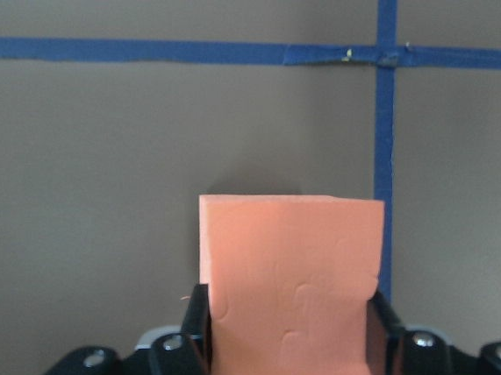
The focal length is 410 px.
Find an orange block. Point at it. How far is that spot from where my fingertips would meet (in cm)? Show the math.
Where the fingertips would meet: pixel (285, 308), depth ≈ 15.9 cm
Orange block: pixel (290, 262), depth ≈ 13.4 cm
Ahead = object depth - fingertip depth = 13.4 - 15.9 = -2.5 cm
Right of the fingertips ≈ 0.0 cm
Down from the fingertips ≈ -2.1 cm
Distance = √(ahead² + right² + down²) = √((-2.5)² + 0.0² + (-2.1)²) = 3.3 cm
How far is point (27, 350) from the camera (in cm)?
18.9
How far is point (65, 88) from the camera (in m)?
0.18
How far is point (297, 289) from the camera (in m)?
0.14
